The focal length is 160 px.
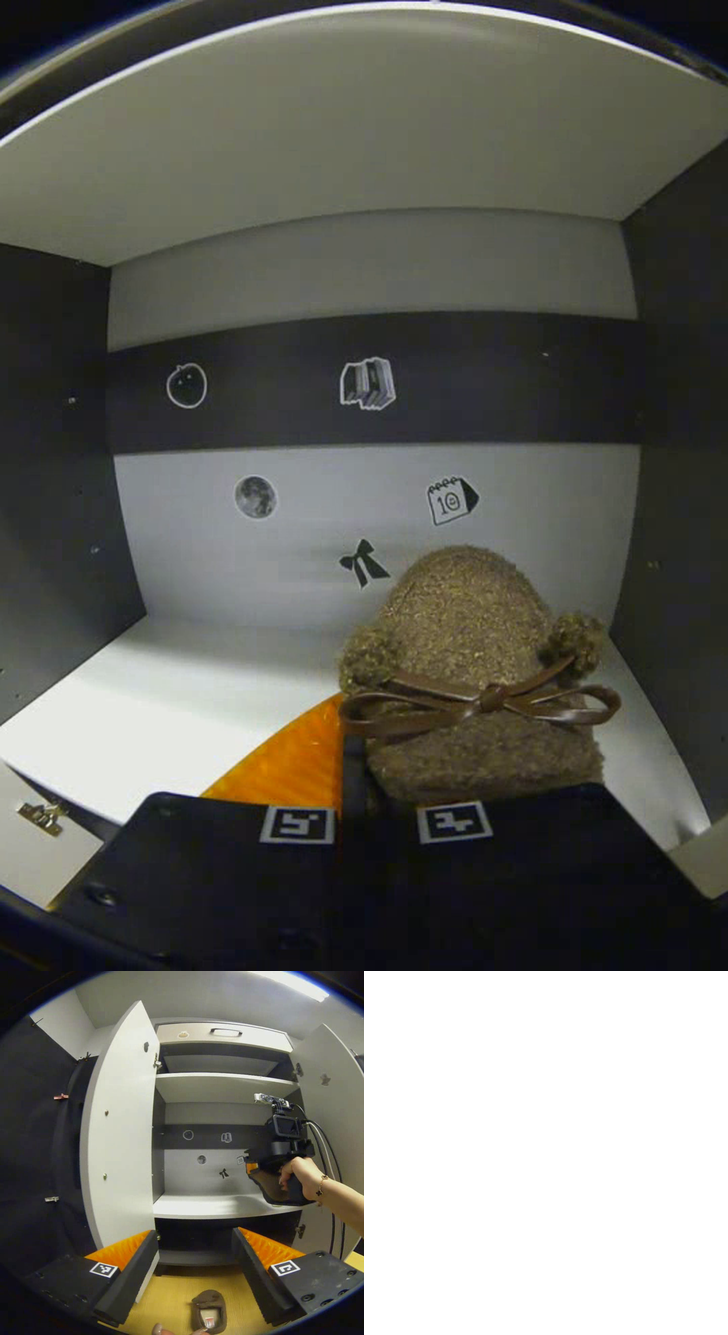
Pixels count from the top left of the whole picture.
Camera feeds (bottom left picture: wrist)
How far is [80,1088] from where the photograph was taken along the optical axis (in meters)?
0.918

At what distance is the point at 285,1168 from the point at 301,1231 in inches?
11.97

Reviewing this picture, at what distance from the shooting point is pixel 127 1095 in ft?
0.918

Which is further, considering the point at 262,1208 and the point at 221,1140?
the point at 221,1140

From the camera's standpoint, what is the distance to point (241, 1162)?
659 millimetres

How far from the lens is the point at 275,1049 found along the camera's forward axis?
41.3 centimetres

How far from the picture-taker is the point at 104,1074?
0.189 meters

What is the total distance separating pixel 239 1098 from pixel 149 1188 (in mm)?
533

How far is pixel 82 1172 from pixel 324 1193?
1.155ft

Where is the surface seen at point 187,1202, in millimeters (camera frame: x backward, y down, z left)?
(-530, 191, -15)

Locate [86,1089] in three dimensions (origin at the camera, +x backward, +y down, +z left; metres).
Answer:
(-0.917, -0.505, 0.680)

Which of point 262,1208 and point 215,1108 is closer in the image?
point 262,1208

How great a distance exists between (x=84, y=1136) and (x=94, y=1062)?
1223 millimetres

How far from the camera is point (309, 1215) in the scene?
32.0cm

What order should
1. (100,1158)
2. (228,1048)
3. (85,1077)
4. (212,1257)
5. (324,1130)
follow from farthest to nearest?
(85,1077) → (228,1048) → (212,1257) → (324,1130) → (100,1158)

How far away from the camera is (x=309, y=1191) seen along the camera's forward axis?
7.94 inches

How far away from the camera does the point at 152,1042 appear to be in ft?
1.253
